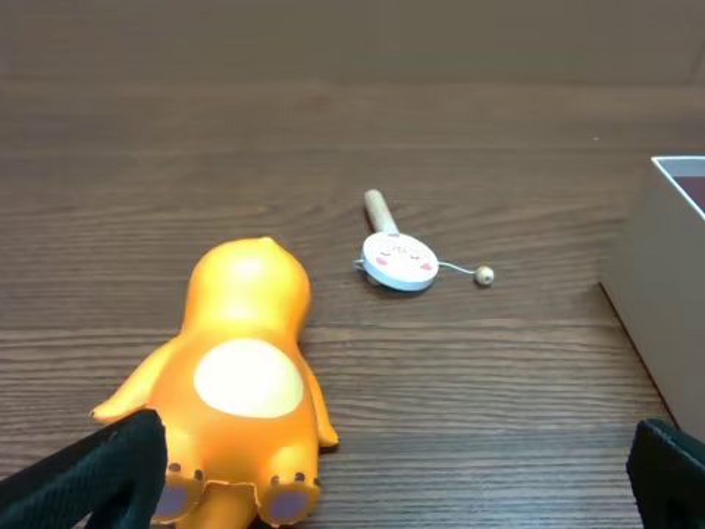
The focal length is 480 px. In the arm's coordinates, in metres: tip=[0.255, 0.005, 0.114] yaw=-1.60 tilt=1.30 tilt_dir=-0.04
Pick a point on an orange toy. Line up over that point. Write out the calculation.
Orange toy: pixel (246, 373)
Going straight down, the gripper lands: below the picture
Offset right in the picture: about -0.053 m
Offset up in the picture: about 0.052 m
Picture right, in the arm's axes = (cos(yaw), sin(yaw)) = (cos(-1.60), sin(-1.60)) = (-0.029, -1.000)
Picture up, in the arm's axes = (-sin(yaw), cos(yaw)) = (1.000, -0.029)
Move = offset right * picture right + offset up * picture up = -0.053 * (-0.029, -1.000) + 0.052 * (1.000, -0.029) = (0.054, 0.051) m
Target = tip + move = (0.255, 0.005) + (0.054, 0.051) = (0.309, 0.056) m
Distance to move = sqrt(0.054^2 + 0.051^2) = 0.074 m
Lined up before moving (within 0.02 m)? 0.074 >= 0.02, so no
